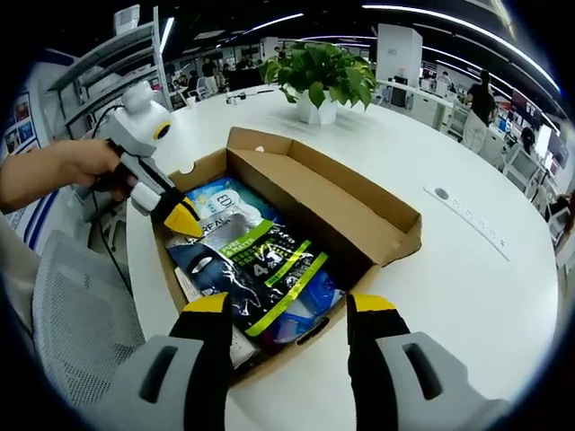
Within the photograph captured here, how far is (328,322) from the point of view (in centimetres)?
12.0

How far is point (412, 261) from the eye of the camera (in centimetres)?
22.8

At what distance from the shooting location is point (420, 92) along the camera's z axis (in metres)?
1.941

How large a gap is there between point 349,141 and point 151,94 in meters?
0.490

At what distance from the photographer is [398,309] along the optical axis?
184 mm

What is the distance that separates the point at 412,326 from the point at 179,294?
263mm

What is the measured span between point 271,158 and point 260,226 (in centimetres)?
15.4

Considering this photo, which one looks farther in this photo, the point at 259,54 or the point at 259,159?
the point at 259,54

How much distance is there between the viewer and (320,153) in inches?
13.62

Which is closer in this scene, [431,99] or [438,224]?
[438,224]

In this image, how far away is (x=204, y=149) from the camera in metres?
0.515

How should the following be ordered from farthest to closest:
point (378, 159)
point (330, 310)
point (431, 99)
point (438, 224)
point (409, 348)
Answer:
point (431, 99) → point (378, 159) → point (438, 224) → point (330, 310) → point (409, 348)

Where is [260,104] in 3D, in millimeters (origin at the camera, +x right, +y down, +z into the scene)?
(-147, -556, 860)

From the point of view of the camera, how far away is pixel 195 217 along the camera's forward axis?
0.224 m

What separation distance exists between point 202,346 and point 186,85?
6075 mm

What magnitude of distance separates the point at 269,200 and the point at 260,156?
0.107m

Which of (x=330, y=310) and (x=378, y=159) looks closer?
(x=330, y=310)

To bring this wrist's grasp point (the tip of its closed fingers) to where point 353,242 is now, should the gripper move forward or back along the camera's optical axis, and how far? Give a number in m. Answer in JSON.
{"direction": "forward", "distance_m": 0.031}

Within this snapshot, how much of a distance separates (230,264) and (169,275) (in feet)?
0.210

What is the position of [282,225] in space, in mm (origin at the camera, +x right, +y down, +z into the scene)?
(-7, 16, 224)

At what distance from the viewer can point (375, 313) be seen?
75 millimetres

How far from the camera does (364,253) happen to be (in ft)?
0.490

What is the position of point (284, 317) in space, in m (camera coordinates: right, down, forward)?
(-0.004, 0.090, 0.145)

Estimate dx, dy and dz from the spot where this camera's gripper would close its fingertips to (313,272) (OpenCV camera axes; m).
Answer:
(0.011, 0.000, 0.040)

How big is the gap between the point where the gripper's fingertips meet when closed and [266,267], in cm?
5.8

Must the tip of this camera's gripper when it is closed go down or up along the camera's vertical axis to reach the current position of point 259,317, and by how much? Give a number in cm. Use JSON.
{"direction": "down", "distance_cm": 2.7}

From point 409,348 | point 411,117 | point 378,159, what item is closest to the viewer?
point 409,348
